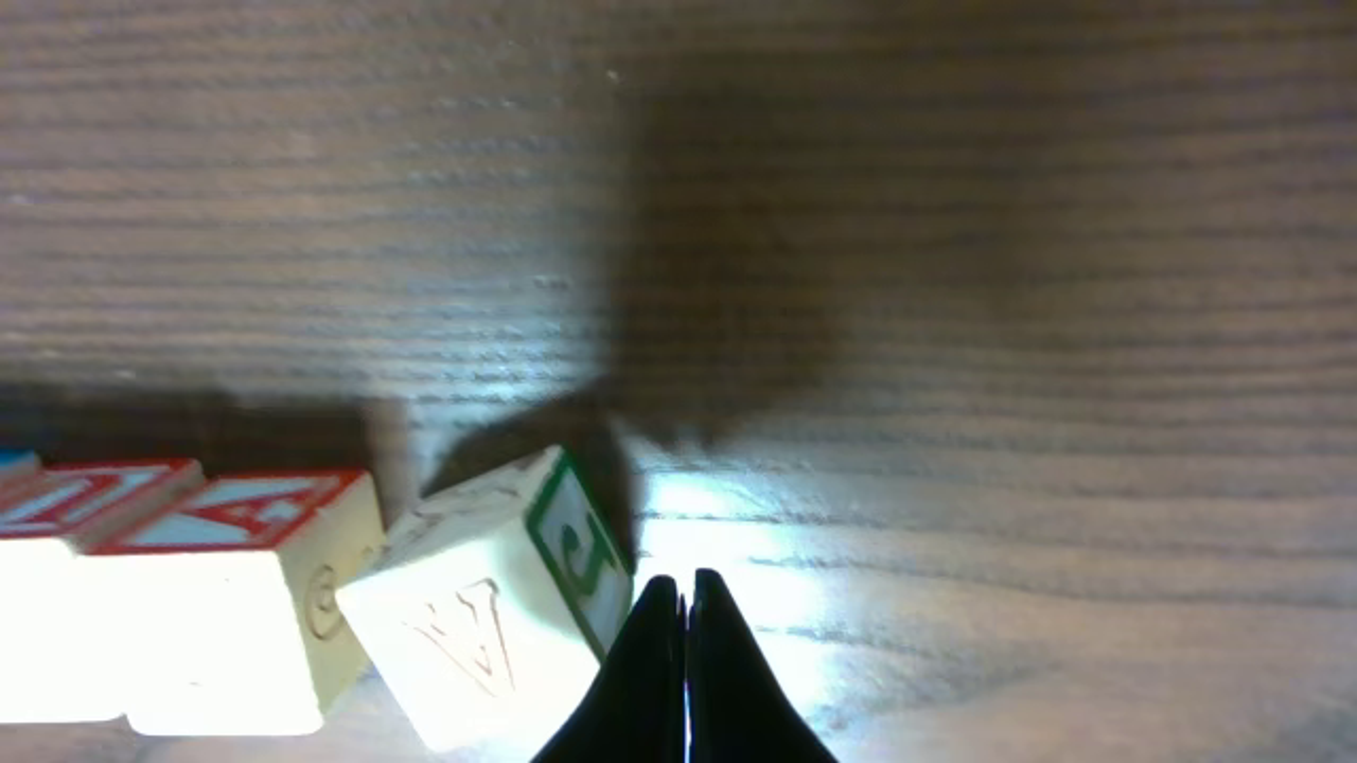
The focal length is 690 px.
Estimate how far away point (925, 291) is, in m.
0.109
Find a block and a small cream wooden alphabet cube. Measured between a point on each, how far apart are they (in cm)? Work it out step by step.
Block: at (488, 607), depth ≈ 9.2 cm
Small cream wooden alphabet cube: at (68, 505), depth ≈ 10.5 cm
Gap in the image plane ≈ 7.0 cm
Depth gap = 10.5 − 9.2 = 1.3 cm
Total distance = √(gap in the image plane² + depth gap²) = √(7.0² + 1.3²) = 7.1 cm
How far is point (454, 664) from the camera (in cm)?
9.5
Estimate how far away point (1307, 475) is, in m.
0.113
